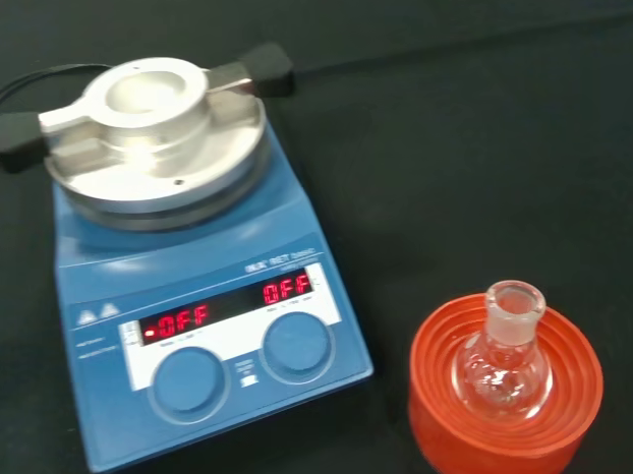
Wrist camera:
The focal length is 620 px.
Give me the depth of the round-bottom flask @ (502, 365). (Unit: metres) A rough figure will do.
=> About 0.31 m from the camera.
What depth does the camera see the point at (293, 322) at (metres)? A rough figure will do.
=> 0.35 m, roughly.
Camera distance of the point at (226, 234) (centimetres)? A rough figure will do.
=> About 39 cm.
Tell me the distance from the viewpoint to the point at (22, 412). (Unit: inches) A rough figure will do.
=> It's 15 in away.
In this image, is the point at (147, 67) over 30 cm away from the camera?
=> yes
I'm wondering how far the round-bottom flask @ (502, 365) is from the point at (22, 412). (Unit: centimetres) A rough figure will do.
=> I'd say 28 cm.
